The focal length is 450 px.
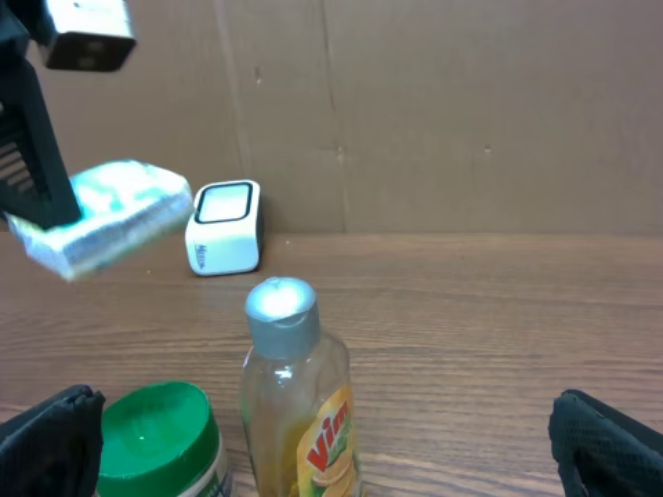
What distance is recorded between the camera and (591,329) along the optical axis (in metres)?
0.40

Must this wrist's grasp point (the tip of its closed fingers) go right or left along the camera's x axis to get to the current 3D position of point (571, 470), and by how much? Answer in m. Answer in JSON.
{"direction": "right", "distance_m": 0.046}

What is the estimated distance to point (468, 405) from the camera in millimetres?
335

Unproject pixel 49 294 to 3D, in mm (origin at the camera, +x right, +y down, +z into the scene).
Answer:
(-364, 60, 579)

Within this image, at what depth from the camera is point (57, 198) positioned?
223 millimetres

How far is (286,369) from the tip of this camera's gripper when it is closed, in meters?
0.10

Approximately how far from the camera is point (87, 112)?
2.277 ft

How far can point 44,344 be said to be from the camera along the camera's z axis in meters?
0.47

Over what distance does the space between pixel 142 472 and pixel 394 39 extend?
20.00 inches

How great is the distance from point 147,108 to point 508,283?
1.823ft

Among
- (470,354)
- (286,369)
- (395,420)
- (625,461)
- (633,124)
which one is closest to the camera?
(625,461)

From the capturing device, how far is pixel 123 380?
1.330ft

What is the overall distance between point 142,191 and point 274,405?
5.35 inches

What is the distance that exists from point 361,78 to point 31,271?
545mm

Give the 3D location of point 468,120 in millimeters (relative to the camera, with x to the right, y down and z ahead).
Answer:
(170, -158, 551)

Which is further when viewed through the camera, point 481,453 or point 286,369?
point 481,453

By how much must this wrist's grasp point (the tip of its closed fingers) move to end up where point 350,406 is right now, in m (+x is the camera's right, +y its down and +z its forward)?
(0.008, 0.042, 0.122)

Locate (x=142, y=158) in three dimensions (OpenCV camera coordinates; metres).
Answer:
(-0.294, -0.142, 0.702)

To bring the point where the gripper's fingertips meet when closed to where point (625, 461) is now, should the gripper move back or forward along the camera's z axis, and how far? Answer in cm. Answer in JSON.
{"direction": "back", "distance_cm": 2.4}

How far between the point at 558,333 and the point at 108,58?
1.343 ft

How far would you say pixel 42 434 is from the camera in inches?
3.02

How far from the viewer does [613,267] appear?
1.612ft

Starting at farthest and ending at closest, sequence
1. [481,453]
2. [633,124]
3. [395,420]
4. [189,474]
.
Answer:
[633,124]
[395,420]
[481,453]
[189,474]

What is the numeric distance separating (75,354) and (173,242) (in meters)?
0.27

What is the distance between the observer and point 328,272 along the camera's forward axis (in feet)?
1.81

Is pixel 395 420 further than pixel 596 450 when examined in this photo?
Yes

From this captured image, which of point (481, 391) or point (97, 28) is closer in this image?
point (97, 28)
